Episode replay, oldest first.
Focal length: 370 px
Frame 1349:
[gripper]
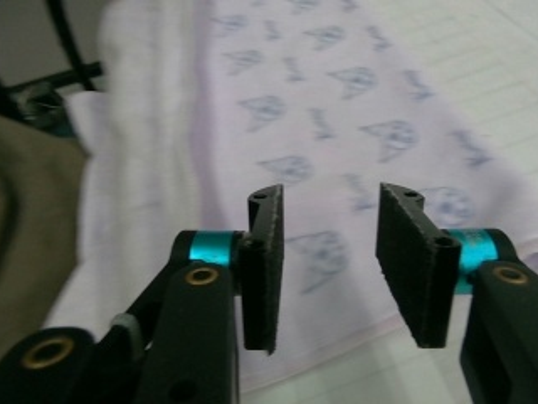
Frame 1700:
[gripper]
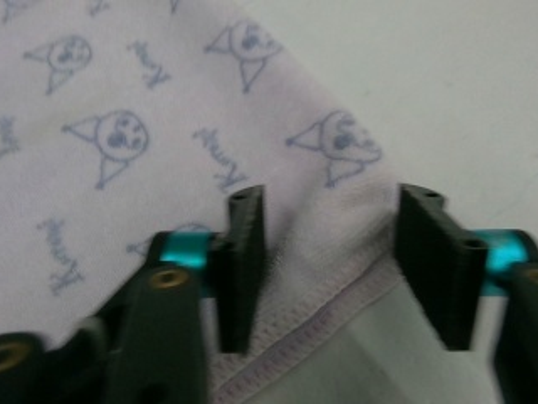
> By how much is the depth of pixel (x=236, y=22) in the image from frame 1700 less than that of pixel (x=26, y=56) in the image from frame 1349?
123.2 centimeters
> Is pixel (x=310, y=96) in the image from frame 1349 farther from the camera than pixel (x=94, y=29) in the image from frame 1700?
yes
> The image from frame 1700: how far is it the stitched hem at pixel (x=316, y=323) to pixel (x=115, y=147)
approximately 8.6 centimeters
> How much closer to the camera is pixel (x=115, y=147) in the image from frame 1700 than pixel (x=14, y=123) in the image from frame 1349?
19.3 centimeters
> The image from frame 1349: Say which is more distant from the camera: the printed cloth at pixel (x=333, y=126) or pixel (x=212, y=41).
pixel (x=212, y=41)
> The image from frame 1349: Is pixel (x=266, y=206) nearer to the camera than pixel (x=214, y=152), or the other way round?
pixel (x=266, y=206)
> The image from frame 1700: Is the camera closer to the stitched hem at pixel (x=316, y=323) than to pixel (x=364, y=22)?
yes
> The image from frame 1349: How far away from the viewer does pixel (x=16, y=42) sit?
approximately 142.7 centimeters
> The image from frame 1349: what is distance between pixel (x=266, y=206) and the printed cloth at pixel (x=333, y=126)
approximately 13.4 centimeters
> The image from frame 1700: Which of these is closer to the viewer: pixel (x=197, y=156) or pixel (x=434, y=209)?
pixel (x=434, y=209)
